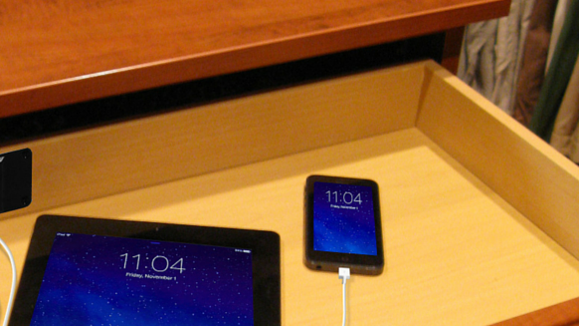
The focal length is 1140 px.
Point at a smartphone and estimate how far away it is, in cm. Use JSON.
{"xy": [343, 224], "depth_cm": 87.1}
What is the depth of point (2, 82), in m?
0.79
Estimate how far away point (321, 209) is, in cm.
88.2
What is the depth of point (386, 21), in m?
0.87
